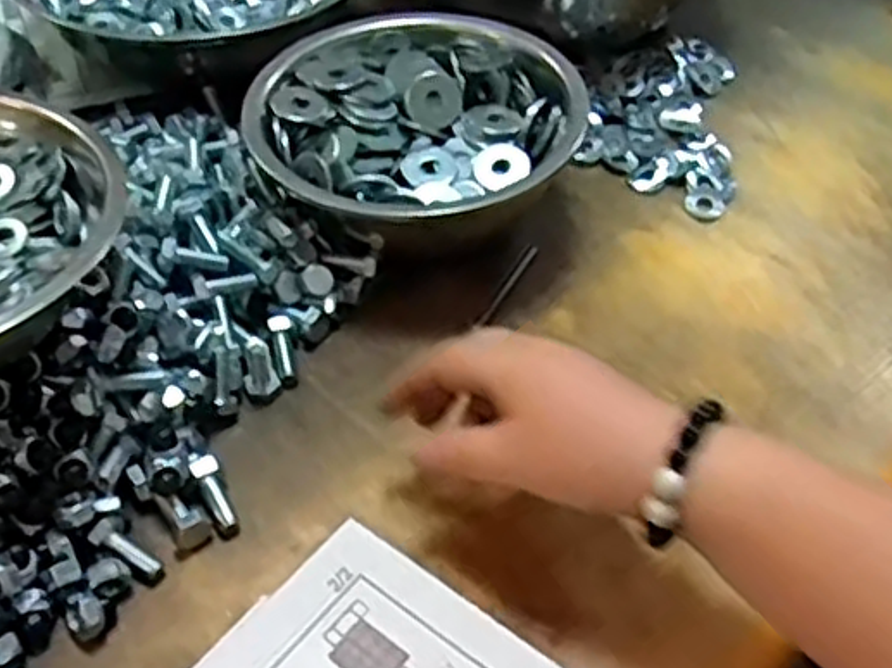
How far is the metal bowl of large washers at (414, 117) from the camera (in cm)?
53.9
